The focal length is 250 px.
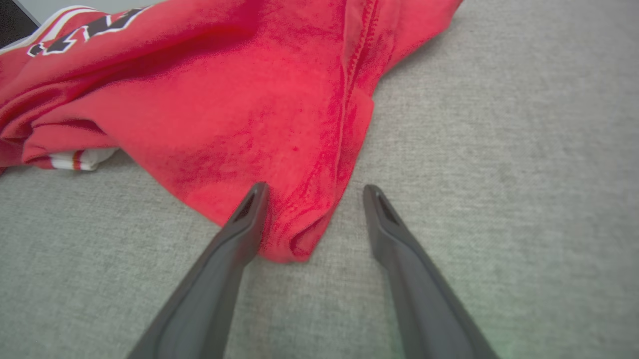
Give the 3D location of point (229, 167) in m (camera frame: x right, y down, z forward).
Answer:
(-0.039, -0.004, 0.109)

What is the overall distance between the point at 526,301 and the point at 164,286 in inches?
4.89

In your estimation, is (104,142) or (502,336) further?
(104,142)

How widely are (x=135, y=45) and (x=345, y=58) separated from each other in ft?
0.350

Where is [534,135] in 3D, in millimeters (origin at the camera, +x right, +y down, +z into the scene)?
(91, -17, 99)

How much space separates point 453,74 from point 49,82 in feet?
0.692

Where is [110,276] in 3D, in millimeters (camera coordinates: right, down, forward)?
(-85, 41, 97)

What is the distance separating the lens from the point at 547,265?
7.6cm

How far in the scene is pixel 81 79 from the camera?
0.405ft

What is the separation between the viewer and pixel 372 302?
7.8cm

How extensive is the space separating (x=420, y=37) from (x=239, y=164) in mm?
114

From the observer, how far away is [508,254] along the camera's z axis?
0.079m

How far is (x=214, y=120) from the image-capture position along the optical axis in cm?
11.2

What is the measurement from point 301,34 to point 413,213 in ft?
0.341

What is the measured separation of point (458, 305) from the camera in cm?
6.0

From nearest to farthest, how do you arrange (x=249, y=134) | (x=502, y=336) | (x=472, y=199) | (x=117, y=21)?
(x=502, y=336) → (x=472, y=199) → (x=249, y=134) → (x=117, y=21)

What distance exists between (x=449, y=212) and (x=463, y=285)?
2.5 cm

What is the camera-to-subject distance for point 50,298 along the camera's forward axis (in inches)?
3.81

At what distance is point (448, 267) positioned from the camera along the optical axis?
80 mm

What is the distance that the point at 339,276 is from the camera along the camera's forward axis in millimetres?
83

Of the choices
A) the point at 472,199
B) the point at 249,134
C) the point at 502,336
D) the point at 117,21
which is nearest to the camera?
the point at 502,336

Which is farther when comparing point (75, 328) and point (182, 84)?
point (182, 84)

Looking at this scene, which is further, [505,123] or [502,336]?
[505,123]
